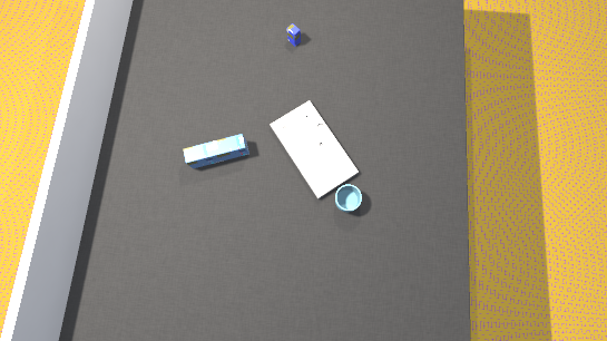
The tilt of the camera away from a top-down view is 12°.
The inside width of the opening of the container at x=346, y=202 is 5.5 cm.
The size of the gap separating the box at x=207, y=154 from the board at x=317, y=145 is 7.0 cm.
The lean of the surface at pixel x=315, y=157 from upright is 90°.
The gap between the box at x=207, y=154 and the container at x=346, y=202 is 23.5 cm.
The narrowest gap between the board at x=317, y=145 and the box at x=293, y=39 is 16.3 cm.
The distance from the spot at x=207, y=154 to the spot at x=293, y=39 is 36.9 cm.
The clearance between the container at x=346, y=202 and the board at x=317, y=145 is 1.1 cm.
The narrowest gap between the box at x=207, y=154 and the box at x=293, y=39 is 28.5 cm.
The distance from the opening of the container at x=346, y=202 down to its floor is 4.6 cm.
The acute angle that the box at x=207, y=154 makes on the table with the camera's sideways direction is 15°.
